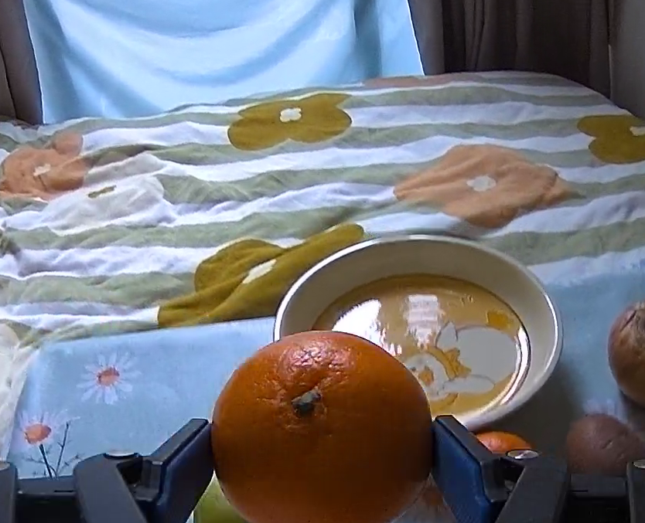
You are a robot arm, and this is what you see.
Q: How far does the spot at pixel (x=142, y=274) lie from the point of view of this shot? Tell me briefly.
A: It's roughly 86.5 centimeters from the lens.
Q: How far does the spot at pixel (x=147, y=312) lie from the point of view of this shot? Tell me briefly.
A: It's roughly 78.1 centimeters from the lens.
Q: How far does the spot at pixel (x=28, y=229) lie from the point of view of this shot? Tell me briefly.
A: It's roughly 101.6 centimeters from the lens.
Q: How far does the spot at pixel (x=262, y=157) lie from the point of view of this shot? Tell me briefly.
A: It's roughly 111.2 centimeters from the lens.
